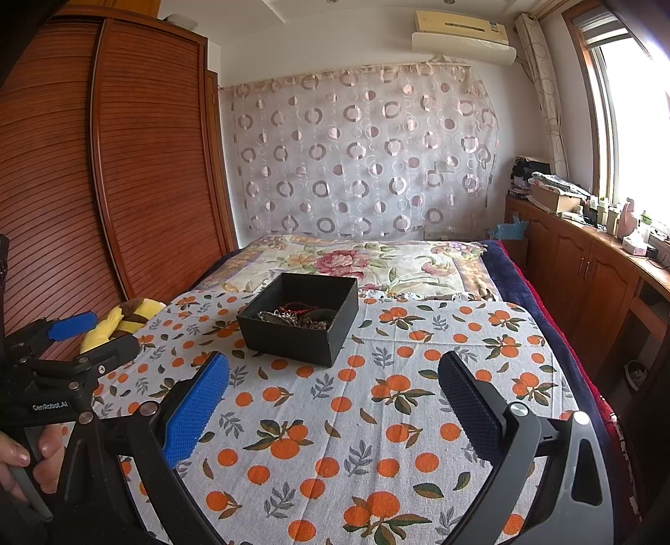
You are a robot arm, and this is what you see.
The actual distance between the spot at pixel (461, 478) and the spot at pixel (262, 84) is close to 2.583 meters.
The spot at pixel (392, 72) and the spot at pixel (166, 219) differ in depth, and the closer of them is the spot at pixel (166, 219).
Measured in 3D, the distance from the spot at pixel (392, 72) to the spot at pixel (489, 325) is 2.124 meters.
